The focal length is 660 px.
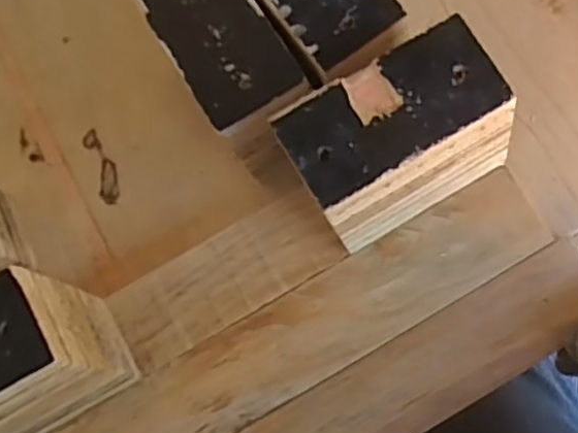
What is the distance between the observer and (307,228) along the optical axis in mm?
433

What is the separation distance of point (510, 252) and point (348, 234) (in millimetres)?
106

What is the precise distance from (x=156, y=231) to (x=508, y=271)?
0.24 metres

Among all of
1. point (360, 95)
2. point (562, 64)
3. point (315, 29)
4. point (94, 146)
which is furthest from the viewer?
point (94, 146)

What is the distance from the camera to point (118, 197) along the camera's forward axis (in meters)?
0.49

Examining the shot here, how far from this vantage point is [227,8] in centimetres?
41.0

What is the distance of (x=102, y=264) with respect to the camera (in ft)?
1.58

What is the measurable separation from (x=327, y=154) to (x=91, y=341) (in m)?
0.17

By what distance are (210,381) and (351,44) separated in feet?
0.72

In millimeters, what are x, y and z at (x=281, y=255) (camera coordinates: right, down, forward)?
(-3, 26, 433)

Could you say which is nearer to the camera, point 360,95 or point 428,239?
point 360,95

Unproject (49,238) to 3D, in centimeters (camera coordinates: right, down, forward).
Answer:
(-15.6, 1.9, 49.0)

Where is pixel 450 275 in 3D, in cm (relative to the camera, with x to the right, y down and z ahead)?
(10.3, 3.7, 40.4)

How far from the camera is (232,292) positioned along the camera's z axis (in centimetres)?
43.4

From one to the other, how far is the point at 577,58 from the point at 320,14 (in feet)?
0.61

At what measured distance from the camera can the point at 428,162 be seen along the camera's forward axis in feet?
1.16

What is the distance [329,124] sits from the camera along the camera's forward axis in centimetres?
35.6

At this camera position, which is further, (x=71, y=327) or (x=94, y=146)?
(x=94, y=146)

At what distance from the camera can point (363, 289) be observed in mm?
412

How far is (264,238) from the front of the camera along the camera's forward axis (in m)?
0.44

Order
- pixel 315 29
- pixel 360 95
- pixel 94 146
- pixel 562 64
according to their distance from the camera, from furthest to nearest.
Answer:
1. pixel 94 146
2. pixel 562 64
3. pixel 315 29
4. pixel 360 95

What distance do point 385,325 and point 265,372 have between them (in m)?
0.08
